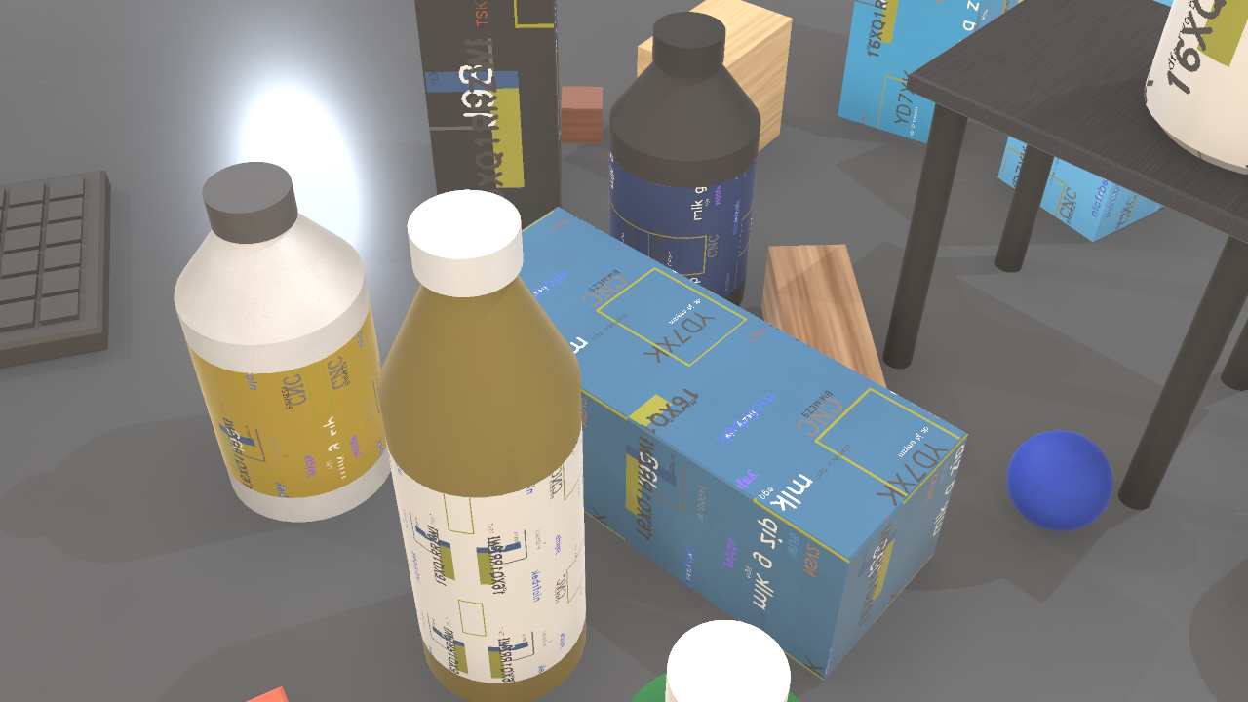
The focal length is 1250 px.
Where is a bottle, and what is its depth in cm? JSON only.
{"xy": [686, 158], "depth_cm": 51.6}
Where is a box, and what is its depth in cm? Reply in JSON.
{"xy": [741, 447], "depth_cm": 43.3}
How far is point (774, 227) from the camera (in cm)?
64.0
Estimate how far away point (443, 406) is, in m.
0.344
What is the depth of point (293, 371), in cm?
44.3
